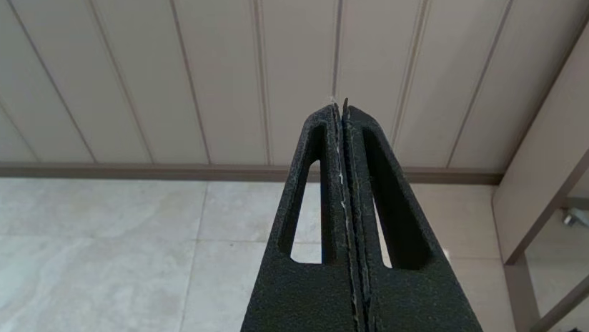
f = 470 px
Question: Given point 130,73 and point 16,213, return the one closer to the camera.
Answer: point 130,73

Question: From the camera, how far is point 133,206 in millimeters? Don't use digits.
Answer: eight hundred ninety-nine millimetres

Question: Is point 118,95 less than 1000 millimetres from the camera? Yes or no?
Answer: yes

Question: 300 millimetres — is point 160,266 closer than that to the camera? Yes or no?
Answer: no

Question: How much distance separates the camera from point 426,157 in millimeters? Don't use digits.
Answer: eight hundred eighty-four millimetres

Question: Find the depth of point 198,231. In millimeters, please. Don't use digits.
Answer: eight hundred seventy-two millimetres

